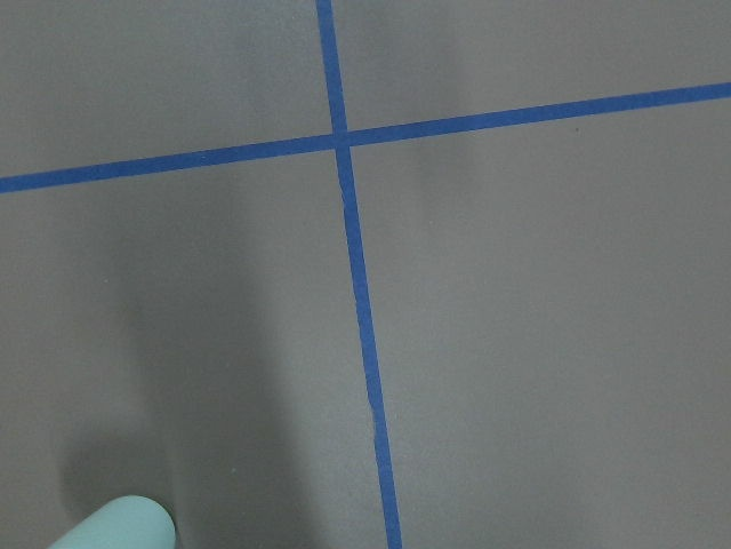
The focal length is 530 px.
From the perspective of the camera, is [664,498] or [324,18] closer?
[324,18]

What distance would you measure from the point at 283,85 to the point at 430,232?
0.139 meters

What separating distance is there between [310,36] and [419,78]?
78 mm

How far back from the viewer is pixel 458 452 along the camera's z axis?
1.215 feet

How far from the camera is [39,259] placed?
0.353 metres

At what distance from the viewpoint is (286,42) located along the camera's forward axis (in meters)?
0.348

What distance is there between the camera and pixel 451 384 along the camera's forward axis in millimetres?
367

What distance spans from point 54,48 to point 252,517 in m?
0.343

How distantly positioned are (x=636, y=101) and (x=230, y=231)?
0.290 metres

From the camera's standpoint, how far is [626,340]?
36.9 cm

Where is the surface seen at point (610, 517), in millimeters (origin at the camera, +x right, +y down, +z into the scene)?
(176, 176, 377)

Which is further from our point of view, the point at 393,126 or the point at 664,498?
the point at 664,498

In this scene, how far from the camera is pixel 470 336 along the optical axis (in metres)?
0.365

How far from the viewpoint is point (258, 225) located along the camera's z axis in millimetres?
356

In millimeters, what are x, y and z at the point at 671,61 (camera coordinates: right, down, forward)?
(207, -143, 357)

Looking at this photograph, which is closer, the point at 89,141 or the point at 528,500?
the point at 89,141

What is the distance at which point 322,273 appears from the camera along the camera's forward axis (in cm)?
35.9

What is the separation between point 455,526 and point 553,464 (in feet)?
0.270

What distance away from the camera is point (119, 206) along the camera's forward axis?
352mm

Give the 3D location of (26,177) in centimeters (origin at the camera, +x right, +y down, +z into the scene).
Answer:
(-22.5, -6.3, 34.9)

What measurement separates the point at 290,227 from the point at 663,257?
0.258 m
